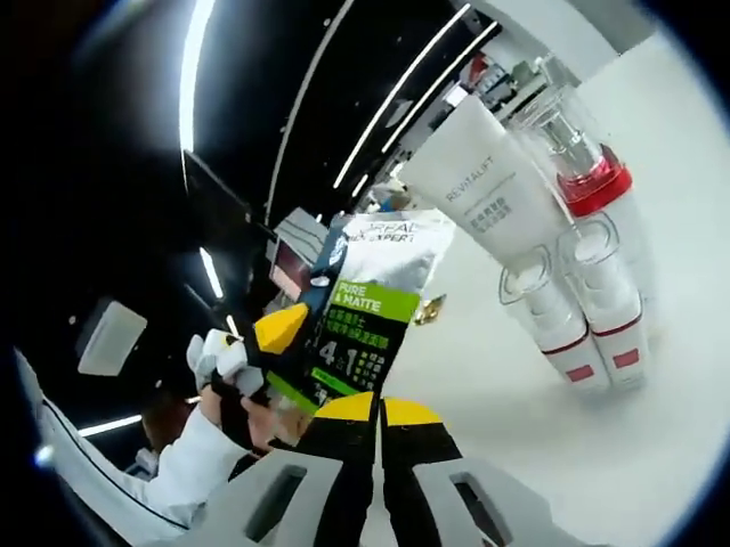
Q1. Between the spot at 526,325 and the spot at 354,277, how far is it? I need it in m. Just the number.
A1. 0.116

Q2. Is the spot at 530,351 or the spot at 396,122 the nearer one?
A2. spot at 530,351

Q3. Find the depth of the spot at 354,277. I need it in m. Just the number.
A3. 0.171

